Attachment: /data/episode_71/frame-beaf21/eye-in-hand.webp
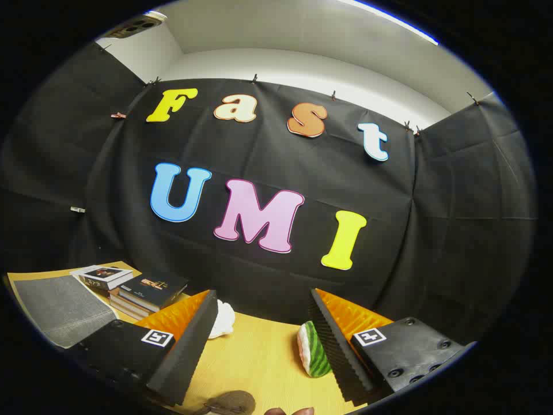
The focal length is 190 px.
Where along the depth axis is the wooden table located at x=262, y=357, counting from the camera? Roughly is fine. approx. 39cm
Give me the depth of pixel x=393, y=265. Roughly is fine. approx. 87cm
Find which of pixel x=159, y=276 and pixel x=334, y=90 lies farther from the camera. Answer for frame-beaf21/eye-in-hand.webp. pixel x=334, y=90
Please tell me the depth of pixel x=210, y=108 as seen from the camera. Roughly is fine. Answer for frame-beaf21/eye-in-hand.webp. approx. 88cm
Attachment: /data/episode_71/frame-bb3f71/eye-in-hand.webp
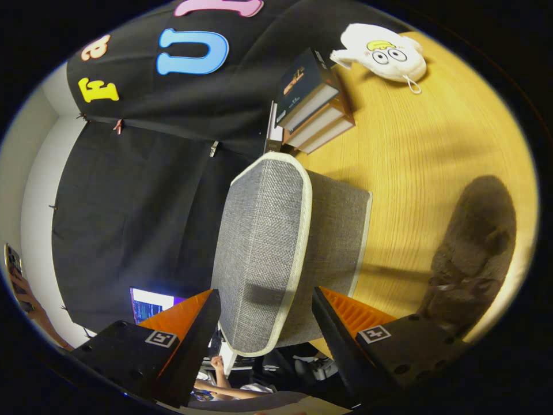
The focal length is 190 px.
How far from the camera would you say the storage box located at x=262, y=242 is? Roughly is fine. approx. 18cm
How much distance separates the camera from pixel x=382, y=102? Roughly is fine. approx. 25cm
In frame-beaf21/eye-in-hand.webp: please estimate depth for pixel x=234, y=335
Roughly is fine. approx. 48cm
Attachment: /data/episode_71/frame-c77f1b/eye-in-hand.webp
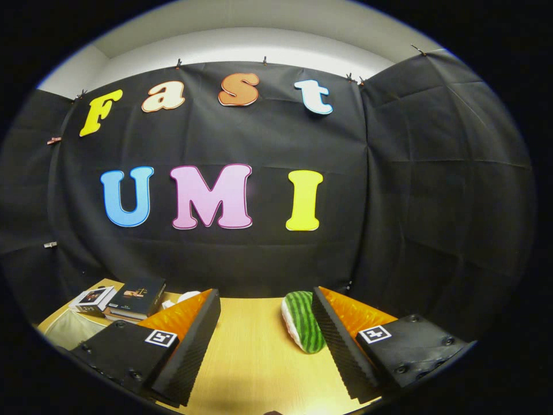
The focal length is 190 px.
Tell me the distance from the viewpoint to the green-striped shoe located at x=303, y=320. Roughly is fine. approx. 41cm
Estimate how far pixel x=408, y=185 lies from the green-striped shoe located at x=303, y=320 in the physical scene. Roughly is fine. approx. 78cm
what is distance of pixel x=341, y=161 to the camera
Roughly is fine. approx. 91cm
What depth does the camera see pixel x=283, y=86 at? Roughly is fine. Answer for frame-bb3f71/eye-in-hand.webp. approx. 39cm
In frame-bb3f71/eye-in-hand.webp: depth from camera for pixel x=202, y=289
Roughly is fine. approx. 100cm
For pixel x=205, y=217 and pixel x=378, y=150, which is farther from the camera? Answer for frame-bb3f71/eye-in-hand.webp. pixel x=205, y=217
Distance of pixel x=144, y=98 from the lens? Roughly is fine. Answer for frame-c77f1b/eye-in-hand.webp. approx. 63cm
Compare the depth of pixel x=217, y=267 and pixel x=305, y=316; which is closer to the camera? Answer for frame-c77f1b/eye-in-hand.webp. pixel x=305, y=316
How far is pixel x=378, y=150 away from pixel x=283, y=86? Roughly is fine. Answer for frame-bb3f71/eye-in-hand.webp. approx. 31cm
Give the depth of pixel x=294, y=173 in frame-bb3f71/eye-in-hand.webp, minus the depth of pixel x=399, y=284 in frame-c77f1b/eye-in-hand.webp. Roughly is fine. -51cm
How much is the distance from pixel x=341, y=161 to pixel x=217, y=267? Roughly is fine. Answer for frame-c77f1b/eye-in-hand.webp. approx. 85cm
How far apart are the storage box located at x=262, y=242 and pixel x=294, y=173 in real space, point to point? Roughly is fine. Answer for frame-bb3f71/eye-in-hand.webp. approx. 8cm
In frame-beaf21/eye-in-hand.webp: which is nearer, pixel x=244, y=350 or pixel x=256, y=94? pixel x=244, y=350
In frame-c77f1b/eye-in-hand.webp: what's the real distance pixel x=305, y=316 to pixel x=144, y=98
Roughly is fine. approx. 126cm
